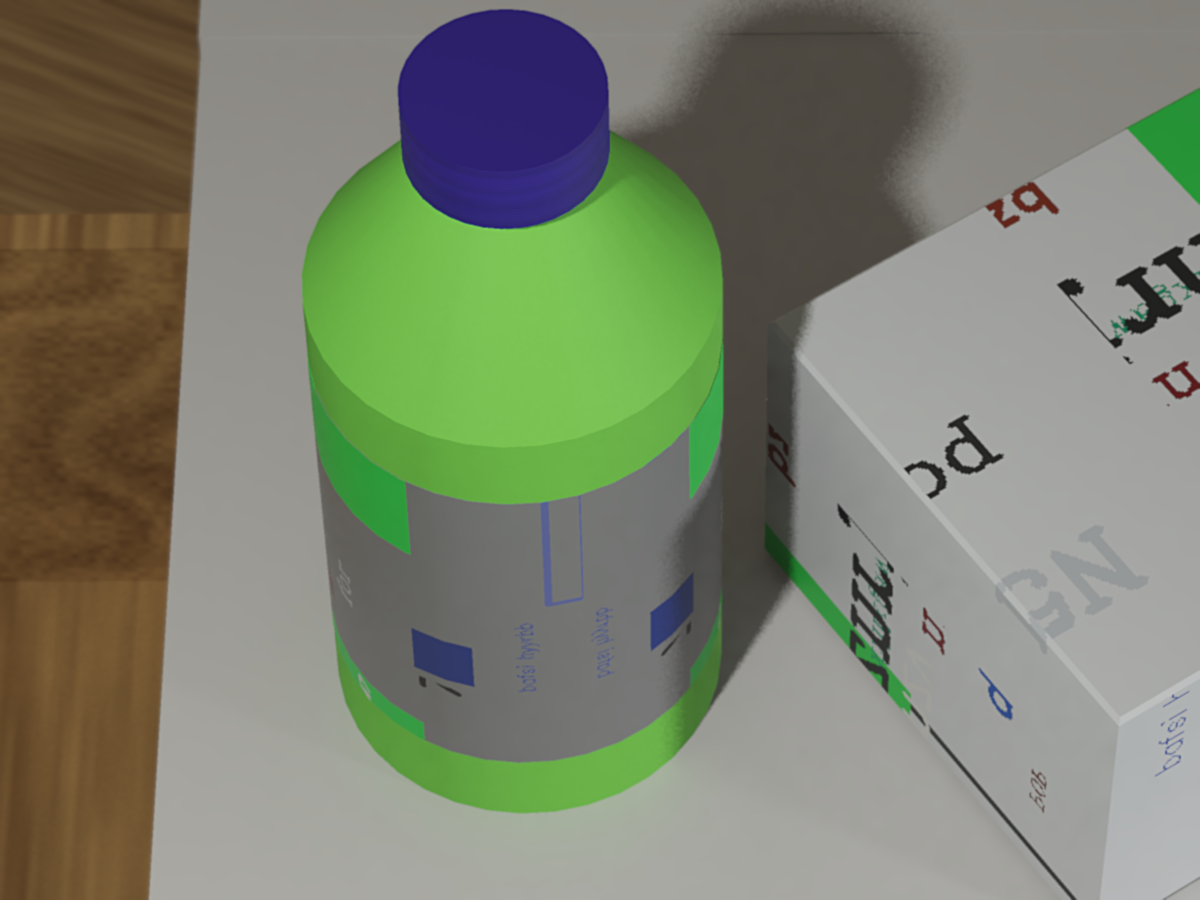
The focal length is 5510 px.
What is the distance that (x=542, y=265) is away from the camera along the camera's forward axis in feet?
2.584

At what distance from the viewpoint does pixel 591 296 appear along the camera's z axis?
0.792m

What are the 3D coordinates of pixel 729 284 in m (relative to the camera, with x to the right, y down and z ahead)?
(0.022, -0.028, 0.939)

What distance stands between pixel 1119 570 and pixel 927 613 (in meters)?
0.041

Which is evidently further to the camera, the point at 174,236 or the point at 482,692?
the point at 174,236

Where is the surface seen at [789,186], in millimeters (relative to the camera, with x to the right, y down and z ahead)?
(33, -46, 951)

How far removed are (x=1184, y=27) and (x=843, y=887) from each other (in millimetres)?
188

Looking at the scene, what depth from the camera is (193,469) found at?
0.918 meters

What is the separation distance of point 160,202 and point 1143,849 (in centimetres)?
54.7

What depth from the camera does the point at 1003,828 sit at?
0.872 metres

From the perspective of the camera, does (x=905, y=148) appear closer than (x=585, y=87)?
No

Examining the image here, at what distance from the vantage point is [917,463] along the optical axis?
83.9 centimetres

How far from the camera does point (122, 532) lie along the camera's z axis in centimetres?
106.8

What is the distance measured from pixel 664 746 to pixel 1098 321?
9.8 cm

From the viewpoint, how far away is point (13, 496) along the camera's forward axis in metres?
1.058

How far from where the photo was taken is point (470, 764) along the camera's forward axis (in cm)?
86.8

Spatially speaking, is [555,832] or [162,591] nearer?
[555,832]
